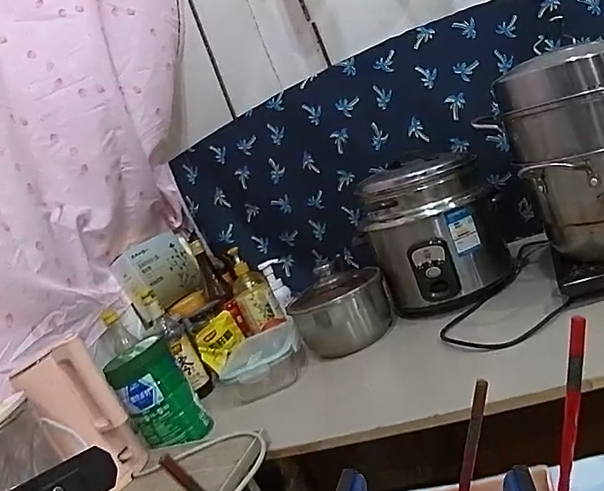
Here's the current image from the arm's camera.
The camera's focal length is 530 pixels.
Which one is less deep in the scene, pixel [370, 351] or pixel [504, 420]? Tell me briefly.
Pixel [504, 420] is in front.

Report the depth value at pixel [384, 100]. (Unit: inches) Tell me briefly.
43.6 inches.

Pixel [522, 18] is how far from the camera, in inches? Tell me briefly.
Its depth is about 37.3 inches.

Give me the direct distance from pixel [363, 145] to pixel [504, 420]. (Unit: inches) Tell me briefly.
Roughly 28.0 inches in a straight line.

